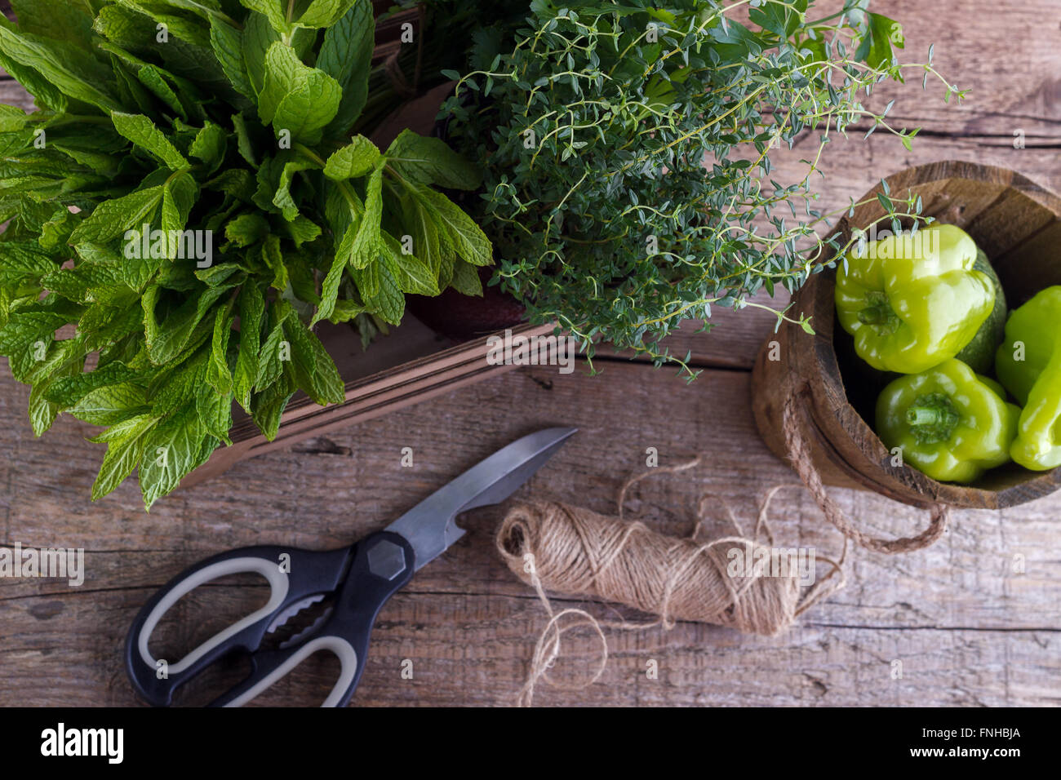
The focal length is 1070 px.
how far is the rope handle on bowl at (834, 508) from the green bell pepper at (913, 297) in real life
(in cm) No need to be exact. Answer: Approx. 9 cm
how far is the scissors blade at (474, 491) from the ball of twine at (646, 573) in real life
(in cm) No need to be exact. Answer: Approx. 8 cm
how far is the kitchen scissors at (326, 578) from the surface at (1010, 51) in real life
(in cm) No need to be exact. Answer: Approx. 39 cm
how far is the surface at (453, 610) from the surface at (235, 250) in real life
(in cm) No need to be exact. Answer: Approx. 19 cm
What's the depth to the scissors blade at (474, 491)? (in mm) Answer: Approx. 447 mm
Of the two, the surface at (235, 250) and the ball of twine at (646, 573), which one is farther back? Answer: The ball of twine at (646, 573)
